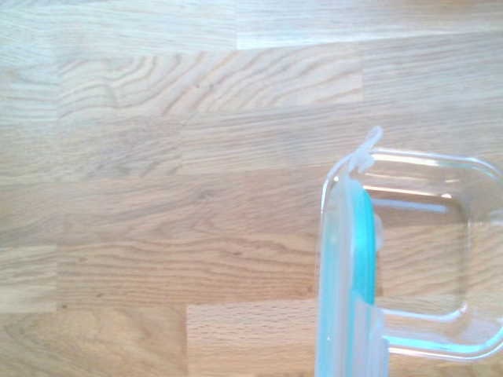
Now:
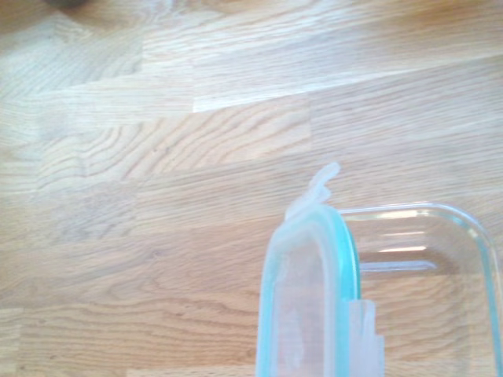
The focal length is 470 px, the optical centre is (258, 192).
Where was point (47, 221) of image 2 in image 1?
[75, 154]
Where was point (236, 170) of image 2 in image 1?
[289, 114]
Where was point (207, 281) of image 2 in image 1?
[264, 222]
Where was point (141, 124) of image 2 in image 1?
[179, 56]
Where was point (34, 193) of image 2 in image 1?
[54, 123]
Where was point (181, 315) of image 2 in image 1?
[240, 254]
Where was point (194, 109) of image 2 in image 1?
[238, 46]
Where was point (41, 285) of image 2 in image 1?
[76, 222]
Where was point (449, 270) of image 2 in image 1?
[483, 216]
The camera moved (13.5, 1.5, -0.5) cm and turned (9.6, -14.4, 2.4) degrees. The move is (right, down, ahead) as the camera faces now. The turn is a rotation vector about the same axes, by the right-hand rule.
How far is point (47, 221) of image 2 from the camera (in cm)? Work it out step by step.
Match in image 1: (75, 154)
Lens distortion: small
With the camera's turn undone = (75, 154) rotated by (-9.6, 14.4, -2.4) degrees = (202, 238)
Disparity in x = 202 − 47 = 155 px
Pixels from centre = 202 − 258 = -56 px
Depth = (focal length × move right − pixels from centre × move ahead) ÷ disparity = (470 × 13.5 − (-56) × (-0.5)) ÷ 155 = (6345 − 28) ÷ 155 = 6317 ÷ 155 = 40.8 cm
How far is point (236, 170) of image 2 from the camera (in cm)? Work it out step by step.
Match in image 1: (289, 114)
Lens distortion: small
With the camera's turn undone = (289, 114) rotated by (-9.6, 14.4, -2.4) degrees = (409, 188)
Disparity in x = 409 − 236 = 173 px
Pixels from centre = 409 − 258 = 151 px
Depth = (focal length × move right − pixels from centre × move ahead) ÷ disparity = (470 × 13.5 − 151 × (-0.5)) ÷ 173 = (6345 − (-75.5)) ÷ 173 = 6420.5 ÷ 173 = 37.1 cm
